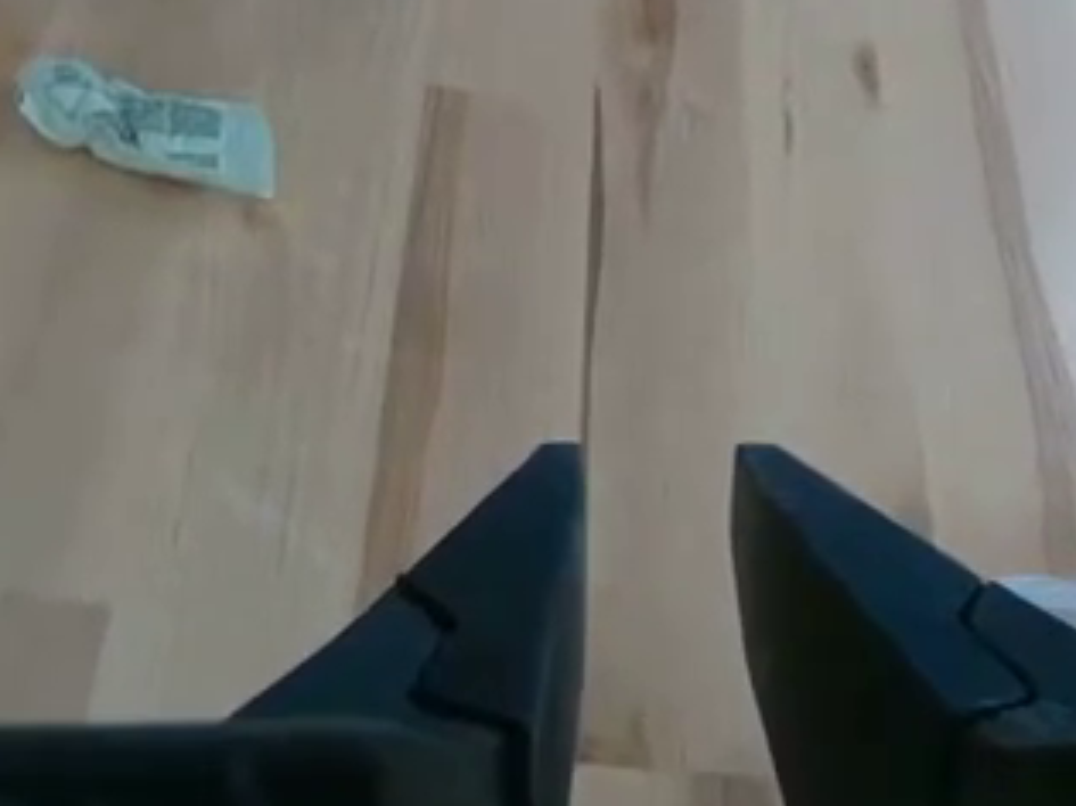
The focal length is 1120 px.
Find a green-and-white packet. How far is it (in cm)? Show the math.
Location: (192, 138)
Edge pixels: (18, 92), (275, 159)
Apparent size = √((275 - 18)² + (159 - 92)²) = 266 px
Actual size ≈ 5.4 cm
Distance from the camera = focal length · actual size / apparent size = 1120 · 5.4 / 266 = 22.7 cm
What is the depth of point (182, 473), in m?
0.214
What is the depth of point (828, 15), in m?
0.333
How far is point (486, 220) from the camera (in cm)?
26.2
